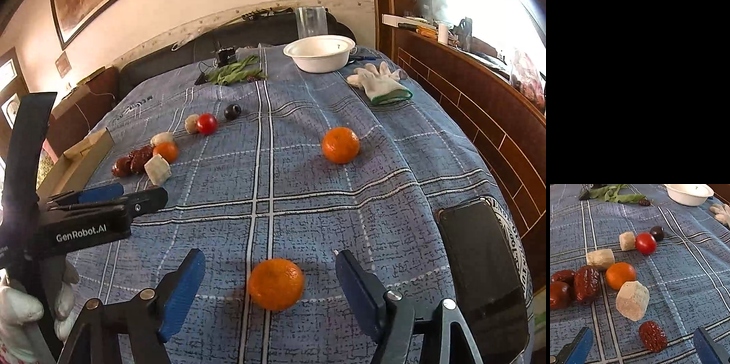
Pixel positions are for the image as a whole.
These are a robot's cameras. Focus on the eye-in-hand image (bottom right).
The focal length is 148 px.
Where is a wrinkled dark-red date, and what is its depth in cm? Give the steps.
Pixel: (653, 339)
Opposite edges: (642, 342), (663, 329)
Size in pixels = √((663 - 642)² + (342 - 329)²) = 25 px
Physical size ≈ 2.1 cm
Depth = focal length · physical size / size in pixels = 148 · 2.1 / 25 = 12.4 cm
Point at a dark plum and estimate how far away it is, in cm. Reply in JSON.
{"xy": [657, 232], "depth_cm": 21.8}
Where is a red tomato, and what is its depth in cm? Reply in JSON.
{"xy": [645, 242], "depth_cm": 18.7}
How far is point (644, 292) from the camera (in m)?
0.133
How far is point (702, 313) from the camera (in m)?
0.154
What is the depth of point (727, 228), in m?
0.305
